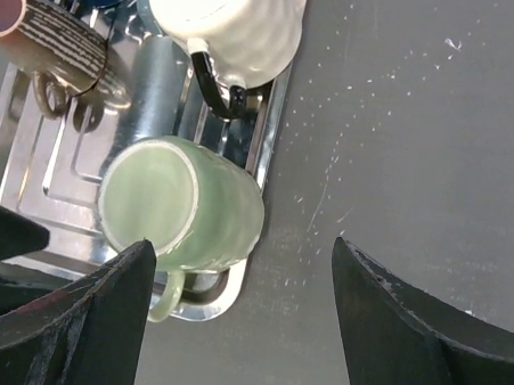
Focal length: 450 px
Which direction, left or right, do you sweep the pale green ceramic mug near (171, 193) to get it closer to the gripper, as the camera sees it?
Right.
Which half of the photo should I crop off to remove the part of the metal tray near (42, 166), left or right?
Left.
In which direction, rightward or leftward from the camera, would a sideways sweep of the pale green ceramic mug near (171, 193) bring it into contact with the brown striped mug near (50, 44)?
Leftward.
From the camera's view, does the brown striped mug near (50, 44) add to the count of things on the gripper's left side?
Yes.
